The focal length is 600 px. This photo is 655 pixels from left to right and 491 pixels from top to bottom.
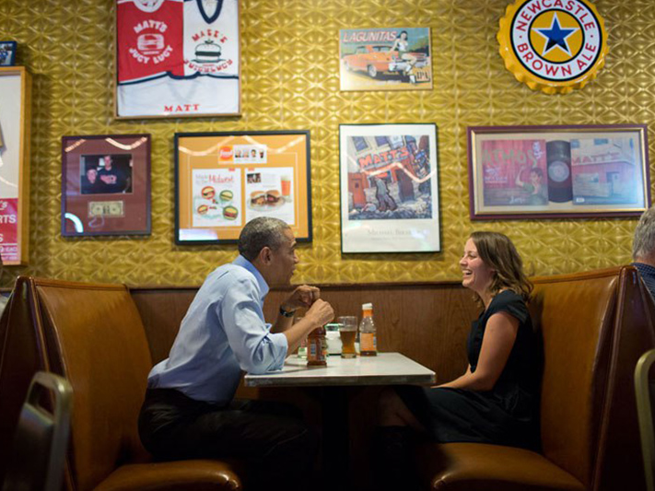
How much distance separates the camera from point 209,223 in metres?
3.57

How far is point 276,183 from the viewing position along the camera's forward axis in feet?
11.8

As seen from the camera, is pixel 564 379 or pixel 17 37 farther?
pixel 17 37

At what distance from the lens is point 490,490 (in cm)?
205

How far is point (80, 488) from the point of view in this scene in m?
1.97

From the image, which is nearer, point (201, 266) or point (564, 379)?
point (564, 379)

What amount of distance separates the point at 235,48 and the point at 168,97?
0.51m

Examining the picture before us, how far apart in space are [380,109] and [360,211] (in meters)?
0.64

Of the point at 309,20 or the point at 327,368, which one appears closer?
the point at 327,368

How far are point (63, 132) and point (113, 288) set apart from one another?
1254mm

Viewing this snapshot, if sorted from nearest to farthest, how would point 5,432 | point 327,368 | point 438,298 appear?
point 5,432 → point 327,368 → point 438,298

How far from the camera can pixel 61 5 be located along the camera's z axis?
3.72m

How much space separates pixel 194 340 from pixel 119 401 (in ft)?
1.44

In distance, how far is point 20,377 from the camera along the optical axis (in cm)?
198

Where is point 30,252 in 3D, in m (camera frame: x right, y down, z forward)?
(-1.78, 0.04, 3.58)

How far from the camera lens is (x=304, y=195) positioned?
3580 mm

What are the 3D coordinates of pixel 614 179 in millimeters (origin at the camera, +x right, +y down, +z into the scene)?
(1713, -397, 3660)

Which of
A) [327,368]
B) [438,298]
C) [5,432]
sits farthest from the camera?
[438,298]

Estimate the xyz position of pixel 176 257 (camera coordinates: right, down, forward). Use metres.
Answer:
(-0.90, 0.07, 3.56)

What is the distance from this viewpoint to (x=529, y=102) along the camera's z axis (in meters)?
3.71

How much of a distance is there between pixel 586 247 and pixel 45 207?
128 inches

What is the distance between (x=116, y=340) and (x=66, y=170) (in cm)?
147

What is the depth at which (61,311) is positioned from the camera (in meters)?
2.13
